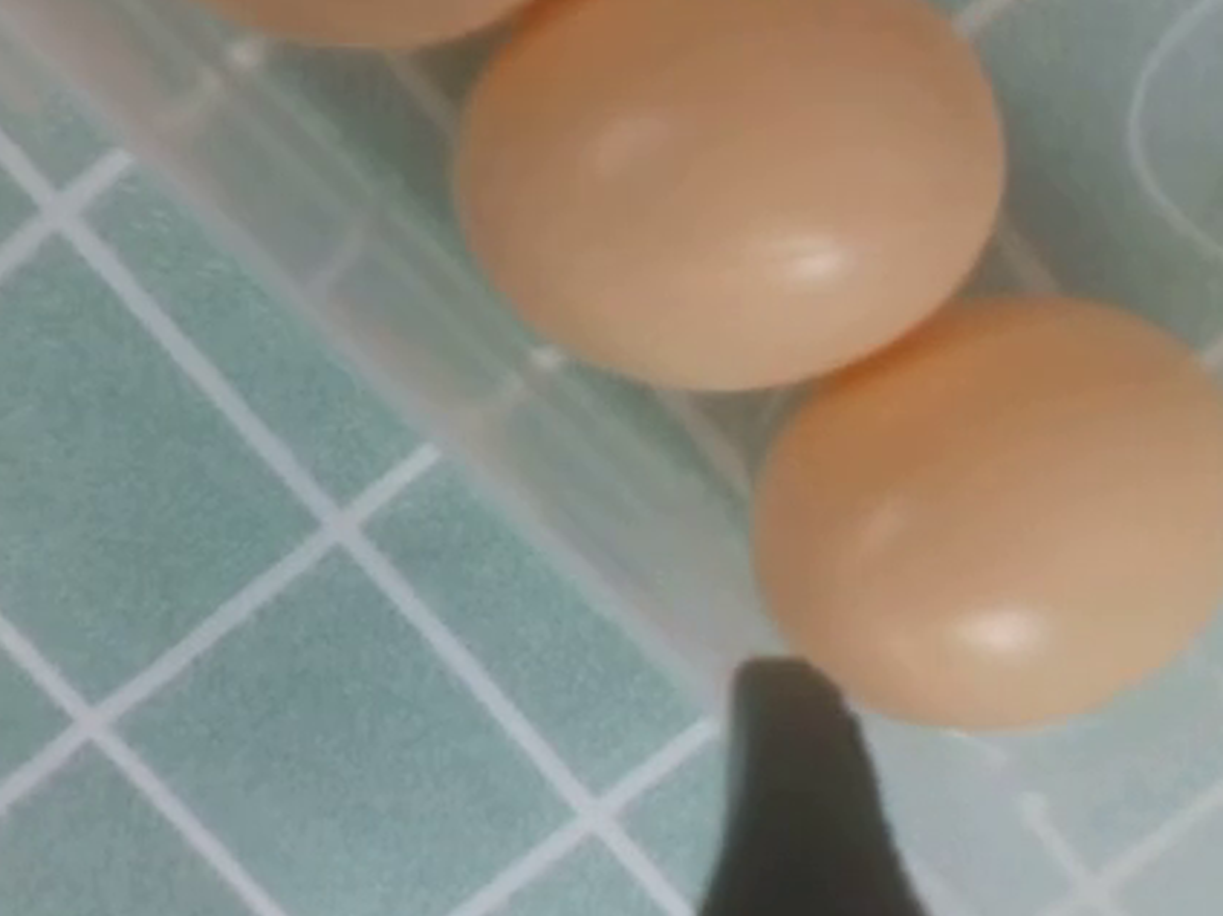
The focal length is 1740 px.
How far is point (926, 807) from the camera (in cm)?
21.5
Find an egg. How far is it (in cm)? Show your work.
Location: (1004, 515)
Opposite edges: (907, 343), (1112, 698)
Size in pixels = sqrt((1112 - 907)**2 + (698 - 343)**2) = 410 px
Physical size ~ 3.9 cm
Distance = focal length * physical size / size in pixels = 1740 * 3.9 / 410 = 16.6 cm
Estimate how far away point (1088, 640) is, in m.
0.17
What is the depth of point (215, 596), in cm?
20.7
